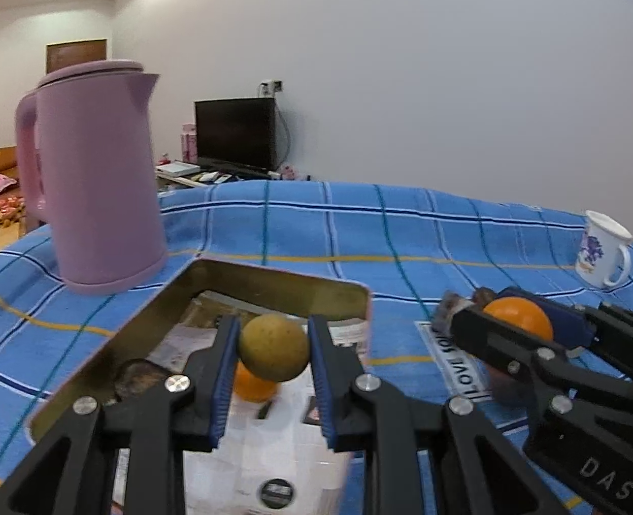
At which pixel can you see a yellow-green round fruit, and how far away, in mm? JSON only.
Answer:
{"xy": [275, 356], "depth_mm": 103}

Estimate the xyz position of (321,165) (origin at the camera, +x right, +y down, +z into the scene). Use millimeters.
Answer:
(36, -519, 1715)

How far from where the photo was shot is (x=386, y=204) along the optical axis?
415 millimetres

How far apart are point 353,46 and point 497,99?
0.765 meters

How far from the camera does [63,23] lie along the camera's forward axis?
6.667 feet

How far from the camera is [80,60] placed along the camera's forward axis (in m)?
2.499

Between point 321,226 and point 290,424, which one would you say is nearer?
point 290,424

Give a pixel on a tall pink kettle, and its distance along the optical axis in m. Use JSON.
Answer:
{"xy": [100, 189], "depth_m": 0.226}

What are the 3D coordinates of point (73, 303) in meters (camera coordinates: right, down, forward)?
(-0.236, 0.049, 0.234)

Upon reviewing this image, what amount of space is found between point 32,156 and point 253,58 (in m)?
1.873

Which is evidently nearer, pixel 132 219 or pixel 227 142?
pixel 132 219

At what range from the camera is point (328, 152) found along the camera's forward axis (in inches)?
65.22

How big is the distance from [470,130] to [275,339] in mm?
1428

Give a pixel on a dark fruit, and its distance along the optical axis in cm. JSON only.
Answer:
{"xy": [140, 377], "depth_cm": 14.9}

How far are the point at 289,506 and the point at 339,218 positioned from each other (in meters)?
0.326

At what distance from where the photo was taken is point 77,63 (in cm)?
249.2

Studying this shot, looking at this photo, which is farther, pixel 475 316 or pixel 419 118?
pixel 419 118

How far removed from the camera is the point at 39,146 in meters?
0.194

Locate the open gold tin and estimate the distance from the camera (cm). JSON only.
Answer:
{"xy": [282, 279], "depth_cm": 24.1}

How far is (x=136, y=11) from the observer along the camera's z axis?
2.211 metres

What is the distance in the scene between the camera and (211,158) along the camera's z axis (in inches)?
79.85

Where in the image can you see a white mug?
[602, 250]
